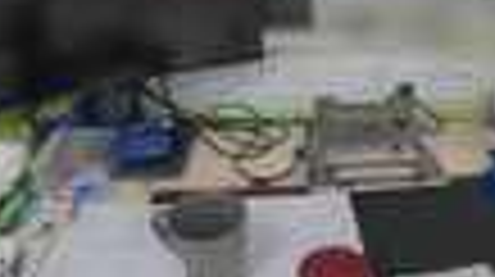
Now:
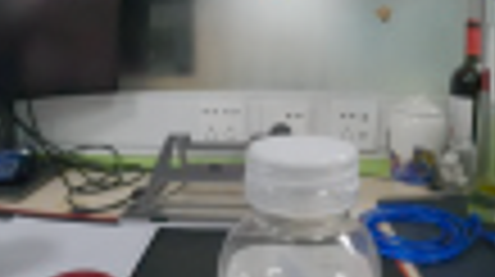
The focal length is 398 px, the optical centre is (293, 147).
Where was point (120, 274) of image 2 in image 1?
[354, 244]
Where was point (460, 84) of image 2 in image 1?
out of view
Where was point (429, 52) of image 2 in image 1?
out of view
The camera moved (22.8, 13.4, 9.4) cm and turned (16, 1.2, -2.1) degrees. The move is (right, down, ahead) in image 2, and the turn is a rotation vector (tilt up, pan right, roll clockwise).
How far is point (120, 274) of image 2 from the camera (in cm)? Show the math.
Same point in image 1: (354, 244)
Lens distortion: too large to triangulate
Estimated depth ≈ 34.8 cm
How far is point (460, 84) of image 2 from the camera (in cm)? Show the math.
Same point in image 1: out of view, so can't triangulate
Estimated depth ≈ 63.1 cm
